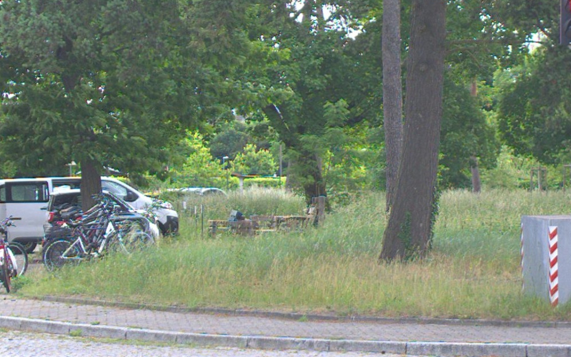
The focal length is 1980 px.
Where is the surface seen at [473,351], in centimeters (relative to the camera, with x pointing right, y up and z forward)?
(175, -160, 1850)

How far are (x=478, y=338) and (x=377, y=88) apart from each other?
45.0 metres

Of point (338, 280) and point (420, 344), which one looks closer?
point (420, 344)

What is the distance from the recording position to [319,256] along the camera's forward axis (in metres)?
27.9

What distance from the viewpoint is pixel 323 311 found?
70.8ft

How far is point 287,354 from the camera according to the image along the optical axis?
59.0 feet

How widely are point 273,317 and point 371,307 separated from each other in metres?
1.15

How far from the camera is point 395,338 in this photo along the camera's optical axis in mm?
19317

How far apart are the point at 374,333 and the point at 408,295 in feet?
6.74

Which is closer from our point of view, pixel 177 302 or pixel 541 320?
pixel 541 320

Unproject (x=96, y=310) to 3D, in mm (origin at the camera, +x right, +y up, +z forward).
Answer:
(-2217, -1543, 23249)

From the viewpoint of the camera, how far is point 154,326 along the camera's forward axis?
21.0m

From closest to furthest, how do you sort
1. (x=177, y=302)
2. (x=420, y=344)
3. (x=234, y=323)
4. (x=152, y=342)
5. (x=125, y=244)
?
(x=420, y=344) → (x=152, y=342) → (x=234, y=323) → (x=177, y=302) → (x=125, y=244)

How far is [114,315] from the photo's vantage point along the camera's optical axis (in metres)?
22.5

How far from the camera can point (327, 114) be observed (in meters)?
63.4

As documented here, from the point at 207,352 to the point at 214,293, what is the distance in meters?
5.53

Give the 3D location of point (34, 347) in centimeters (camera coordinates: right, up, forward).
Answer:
(-241, -161, 1901)

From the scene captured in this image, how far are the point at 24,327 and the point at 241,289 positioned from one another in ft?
9.90

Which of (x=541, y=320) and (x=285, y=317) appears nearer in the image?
(x=541, y=320)

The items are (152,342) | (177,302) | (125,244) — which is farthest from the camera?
(125,244)

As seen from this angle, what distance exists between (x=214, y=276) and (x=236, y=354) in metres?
7.08

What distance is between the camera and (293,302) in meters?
22.2

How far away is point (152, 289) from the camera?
80.4ft
